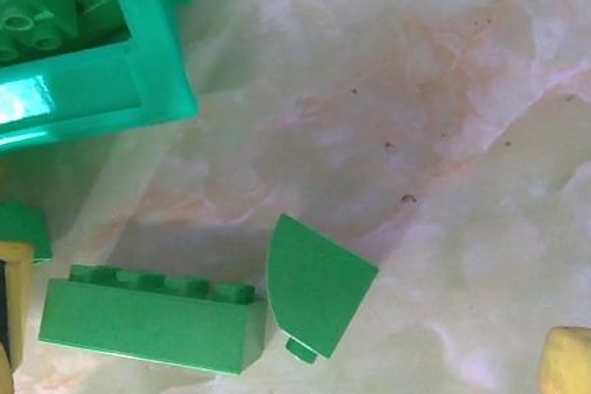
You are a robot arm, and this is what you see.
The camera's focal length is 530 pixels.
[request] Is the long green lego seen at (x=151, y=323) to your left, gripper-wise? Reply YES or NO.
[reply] YES
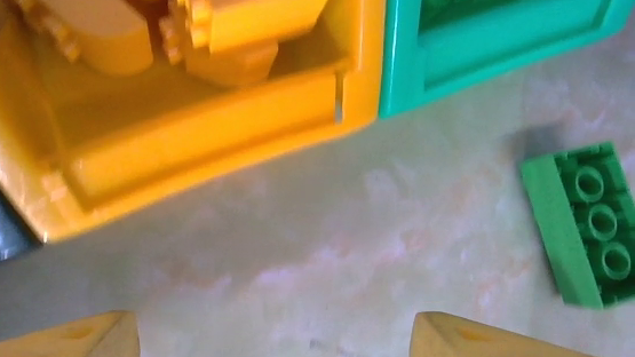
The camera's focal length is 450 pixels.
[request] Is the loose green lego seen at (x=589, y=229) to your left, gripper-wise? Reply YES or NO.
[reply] NO
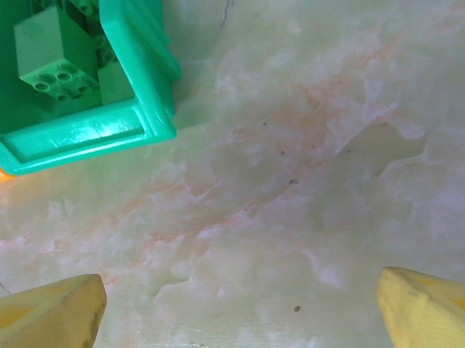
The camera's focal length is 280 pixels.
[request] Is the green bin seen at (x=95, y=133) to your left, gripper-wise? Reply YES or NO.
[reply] YES
